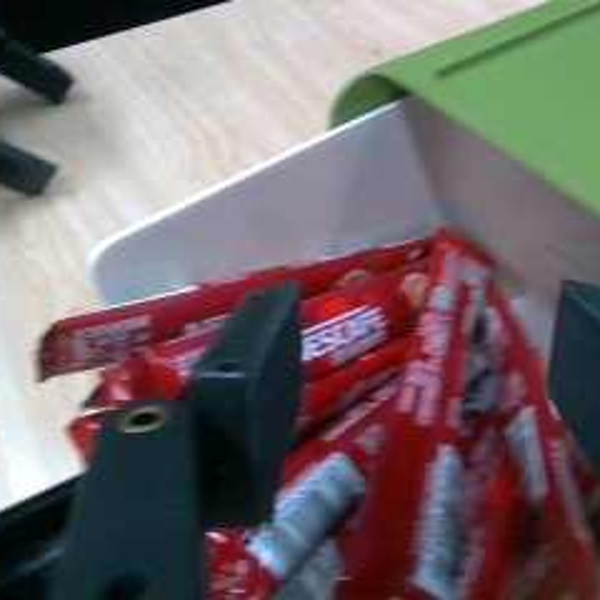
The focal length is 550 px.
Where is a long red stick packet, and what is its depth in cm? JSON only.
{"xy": [88, 341], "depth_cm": 14.0}
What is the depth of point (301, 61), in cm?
41.7
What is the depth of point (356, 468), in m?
0.14
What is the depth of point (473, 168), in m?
0.19
